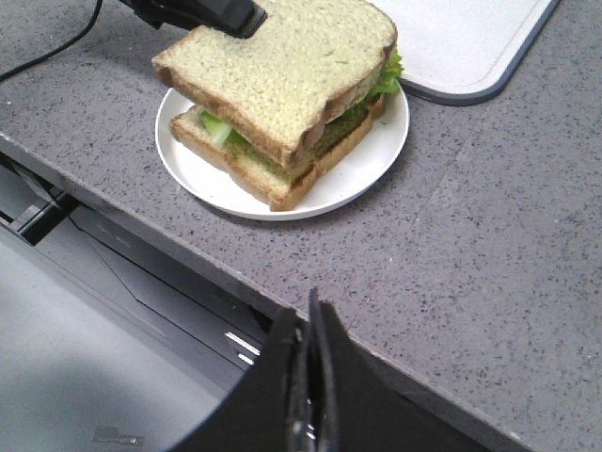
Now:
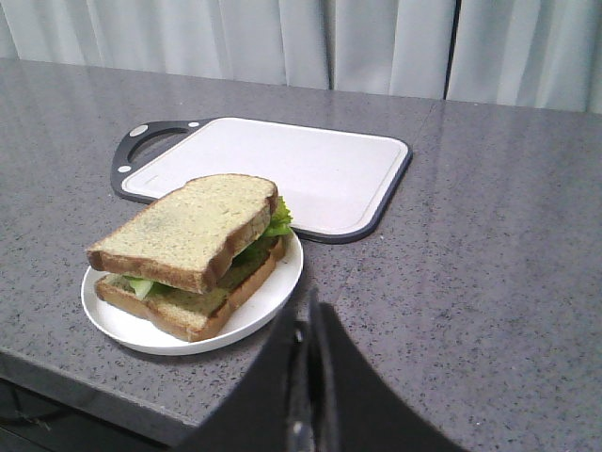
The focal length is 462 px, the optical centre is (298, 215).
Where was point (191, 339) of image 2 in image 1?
[272, 206]
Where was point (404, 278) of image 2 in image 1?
[530, 163]
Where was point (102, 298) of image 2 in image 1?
[177, 139]
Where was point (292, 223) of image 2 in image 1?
[400, 74]
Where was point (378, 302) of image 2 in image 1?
[492, 190]
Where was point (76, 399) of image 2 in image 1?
[153, 242]
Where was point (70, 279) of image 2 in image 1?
[143, 109]
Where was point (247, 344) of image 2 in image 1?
[332, 218]
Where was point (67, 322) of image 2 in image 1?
[141, 160]
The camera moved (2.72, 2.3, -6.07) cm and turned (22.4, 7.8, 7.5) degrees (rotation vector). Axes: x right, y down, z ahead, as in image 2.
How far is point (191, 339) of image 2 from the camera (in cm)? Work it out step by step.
Same point in image 1: (272, 206)
Lens distortion: small
Without the rotation = (272, 206) rotated by (-22.4, -7.8, -7.5) degrees = (215, 405)
Shift in y = 405 − 339 = 66 px
Pixels from centre = 405 − 215 = 190 px
Depth = (focal length × move down − pixels from centre × move ahead) ÷ shift = (462 × 2.3 − 190 × (-6.07)) ÷ 66 = (1062.6 − (-1153.3)) ÷ 66 = 2215.9 ÷ 66 = 33.6 cm
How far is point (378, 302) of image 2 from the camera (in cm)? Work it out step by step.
Same point in image 1: (492, 190)
Lens distortion: small
Without the rotation = (492, 190) rotated by (-22.4, -7.8, -7.5) degrees = (435, 351)
Shift in x = 435 − 378 = 57 px
Pixels from centre = 435 − 298 = 137 px
Depth = (focal length × move right − pixels from centre × move ahead) ÷ shift = (462 × 2.72 − 137 × (-6.07)) ÷ 57 = (1256.64 − (-831.59)) ÷ 57 = 2088.23 ÷ 57 = 36.6 cm
